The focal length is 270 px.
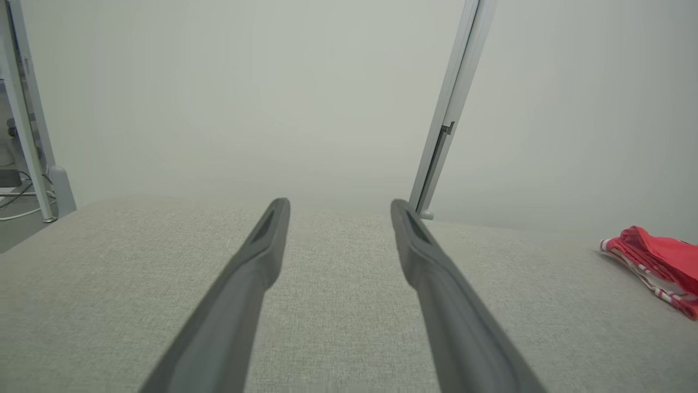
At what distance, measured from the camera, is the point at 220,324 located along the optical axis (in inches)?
2.41

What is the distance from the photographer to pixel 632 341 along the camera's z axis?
268 mm

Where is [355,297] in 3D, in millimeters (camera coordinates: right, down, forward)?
(8, 112, 273)

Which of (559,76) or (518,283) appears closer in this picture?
(518,283)

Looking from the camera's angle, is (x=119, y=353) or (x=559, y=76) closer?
(x=119, y=353)

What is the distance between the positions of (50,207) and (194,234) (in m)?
0.822

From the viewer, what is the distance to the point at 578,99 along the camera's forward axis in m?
0.668

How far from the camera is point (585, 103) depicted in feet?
2.207

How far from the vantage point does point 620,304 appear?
1.062 ft

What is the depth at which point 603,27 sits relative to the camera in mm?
597

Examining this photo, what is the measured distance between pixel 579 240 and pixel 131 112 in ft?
3.413

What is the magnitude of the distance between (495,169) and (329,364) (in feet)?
2.336

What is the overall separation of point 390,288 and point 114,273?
284 mm

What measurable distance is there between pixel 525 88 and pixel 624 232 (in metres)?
0.398

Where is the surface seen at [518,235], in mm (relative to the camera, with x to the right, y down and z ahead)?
(302, 83, 469)

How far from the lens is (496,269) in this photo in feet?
1.161

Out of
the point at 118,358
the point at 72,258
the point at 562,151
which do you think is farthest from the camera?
the point at 562,151

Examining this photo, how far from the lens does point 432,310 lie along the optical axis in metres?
0.067

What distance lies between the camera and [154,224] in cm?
34.8

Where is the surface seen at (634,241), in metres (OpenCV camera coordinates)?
(0.466, 0.086, 0.412)

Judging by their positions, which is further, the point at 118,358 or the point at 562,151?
the point at 562,151

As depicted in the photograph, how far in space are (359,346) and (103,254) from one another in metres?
0.293

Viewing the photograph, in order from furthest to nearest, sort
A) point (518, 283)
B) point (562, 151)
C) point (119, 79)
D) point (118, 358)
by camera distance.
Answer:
point (562, 151) → point (119, 79) → point (518, 283) → point (118, 358)
